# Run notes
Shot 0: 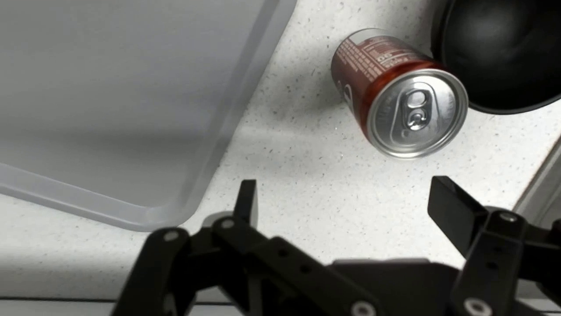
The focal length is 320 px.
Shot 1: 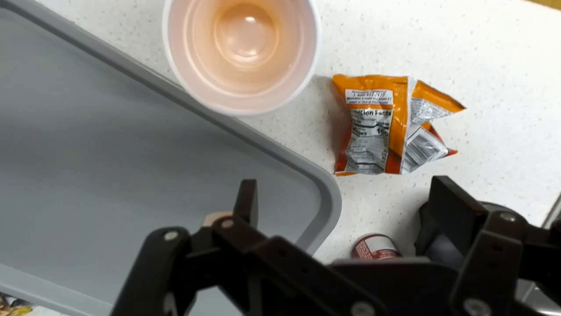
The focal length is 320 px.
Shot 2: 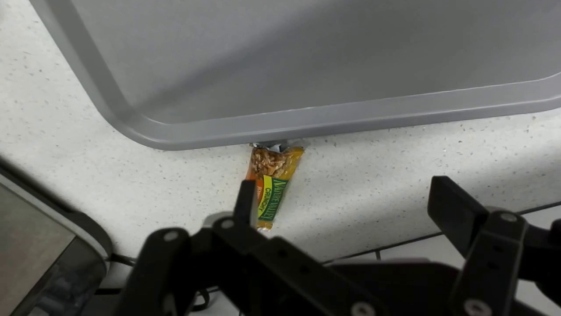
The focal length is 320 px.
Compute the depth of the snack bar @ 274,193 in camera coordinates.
approximately 31.6 centimeters
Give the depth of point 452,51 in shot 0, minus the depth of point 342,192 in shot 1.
-12.1 centimeters
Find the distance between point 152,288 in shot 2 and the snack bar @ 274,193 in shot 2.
approximately 23.4 centimeters
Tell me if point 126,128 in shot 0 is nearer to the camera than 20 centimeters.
no
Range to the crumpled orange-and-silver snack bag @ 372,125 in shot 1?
approximately 28.2 centimeters
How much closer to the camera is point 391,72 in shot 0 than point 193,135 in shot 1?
15.9 centimeters
